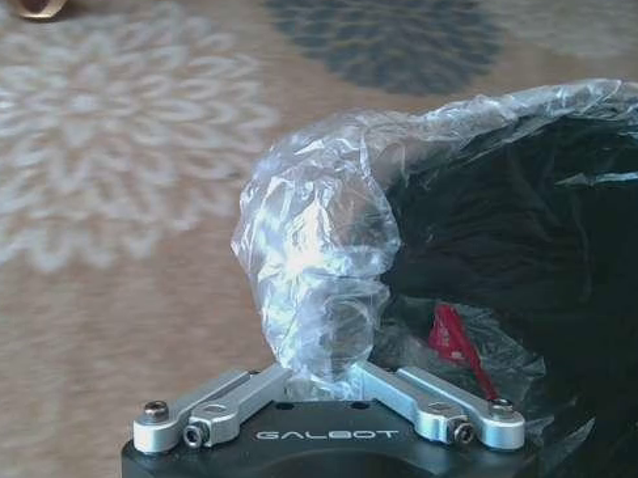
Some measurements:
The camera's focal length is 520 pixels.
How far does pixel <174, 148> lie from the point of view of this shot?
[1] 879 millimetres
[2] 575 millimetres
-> 2
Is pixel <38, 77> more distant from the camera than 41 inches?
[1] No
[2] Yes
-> 1
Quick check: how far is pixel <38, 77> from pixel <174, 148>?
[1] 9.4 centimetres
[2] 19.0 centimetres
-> 2
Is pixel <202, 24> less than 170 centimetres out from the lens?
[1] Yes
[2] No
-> 1
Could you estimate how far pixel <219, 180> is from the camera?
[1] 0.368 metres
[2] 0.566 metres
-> 2
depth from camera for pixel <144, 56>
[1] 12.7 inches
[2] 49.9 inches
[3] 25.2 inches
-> 3
